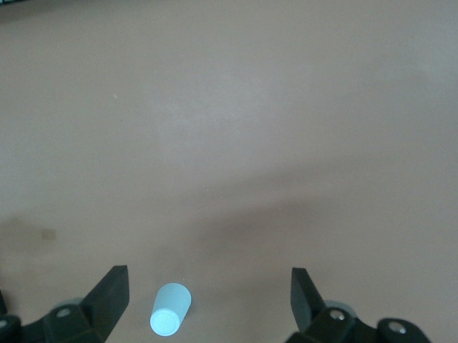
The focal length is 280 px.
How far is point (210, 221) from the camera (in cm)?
57.9
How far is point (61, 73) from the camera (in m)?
0.546
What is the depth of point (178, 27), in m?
0.535
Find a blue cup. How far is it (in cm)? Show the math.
Location: (172, 303)
Opposite edges: (153, 304), (185, 315)
Apparent span = √((185 − 153)² + (315 − 304)²) = 34 px
Real span ≈ 6.6 cm
Depth = focal length × real span / apparent span = 280 × 6.6 / 34 = 54.4 cm
